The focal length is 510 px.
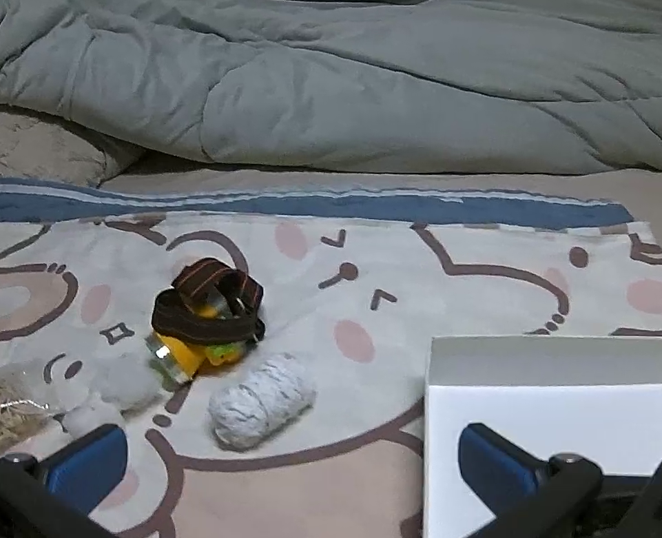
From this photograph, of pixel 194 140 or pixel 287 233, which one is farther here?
pixel 194 140

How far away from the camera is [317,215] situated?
547 millimetres

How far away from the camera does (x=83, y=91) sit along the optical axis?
1.979 ft

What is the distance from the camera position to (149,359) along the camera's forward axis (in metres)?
0.417

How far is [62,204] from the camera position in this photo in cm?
58.7

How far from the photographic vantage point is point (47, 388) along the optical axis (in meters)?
0.389

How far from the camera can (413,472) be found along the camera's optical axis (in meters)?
0.331

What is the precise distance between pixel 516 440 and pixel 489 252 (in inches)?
8.17

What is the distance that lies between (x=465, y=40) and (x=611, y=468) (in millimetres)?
596

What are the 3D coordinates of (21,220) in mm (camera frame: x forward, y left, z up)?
(561, 386, 67)

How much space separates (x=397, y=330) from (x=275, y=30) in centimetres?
52.9

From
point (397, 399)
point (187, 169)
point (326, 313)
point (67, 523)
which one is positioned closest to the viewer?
point (67, 523)

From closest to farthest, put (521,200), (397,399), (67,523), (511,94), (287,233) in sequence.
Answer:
1. (67,523)
2. (397,399)
3. (287,233)
4. (521,200)
5. (511,94)

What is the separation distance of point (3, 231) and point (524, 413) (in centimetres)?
60.3

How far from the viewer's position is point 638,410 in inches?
13.85

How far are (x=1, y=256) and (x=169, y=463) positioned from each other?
1.189 ft

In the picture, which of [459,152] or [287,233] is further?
[459,152]

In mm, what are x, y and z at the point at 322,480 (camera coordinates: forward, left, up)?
(327, 5, -142)

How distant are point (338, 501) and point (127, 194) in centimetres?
48.4

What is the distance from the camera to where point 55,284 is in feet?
1.591

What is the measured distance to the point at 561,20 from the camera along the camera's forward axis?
0.732 meters

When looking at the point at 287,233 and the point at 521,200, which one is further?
the point at 521,200

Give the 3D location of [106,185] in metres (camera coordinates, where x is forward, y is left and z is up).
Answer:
(0.696, 0.326, 0.126)
